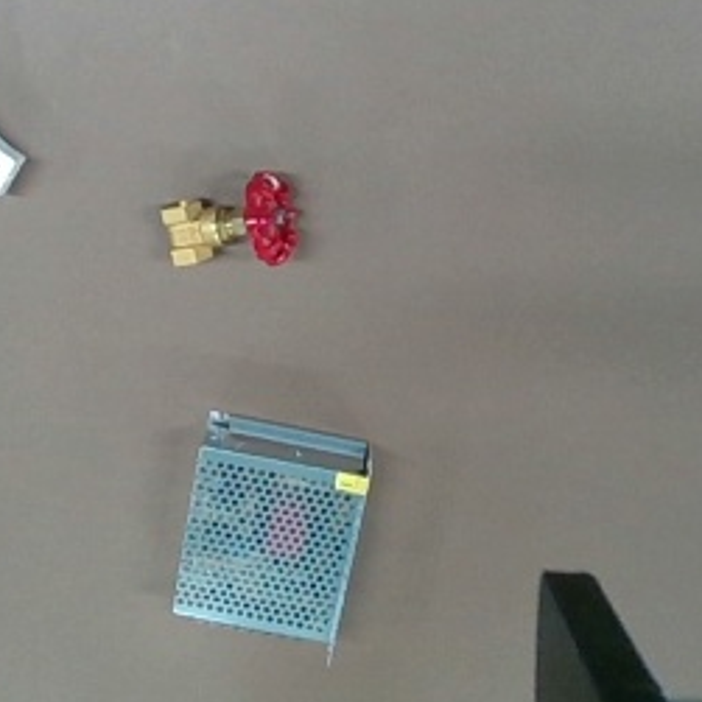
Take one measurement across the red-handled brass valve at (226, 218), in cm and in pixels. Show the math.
Physical size ≈ 7.6 cm
Endpoints: (163, 218), (297, 218)
Size in the image = 297 - 163 = 134 px
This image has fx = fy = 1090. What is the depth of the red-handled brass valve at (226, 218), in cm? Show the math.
Depth = focal length · physical size / size in the image = 1090 · 7.6 / 134 = 61.8 cm
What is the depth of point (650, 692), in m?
0.119
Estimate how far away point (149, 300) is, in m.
0.643
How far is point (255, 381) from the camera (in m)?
0.649
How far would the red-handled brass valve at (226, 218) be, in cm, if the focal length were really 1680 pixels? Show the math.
Depth = focal length · physical size / size in the image = 1680 · 7.6 / 134 = 95.3 cm
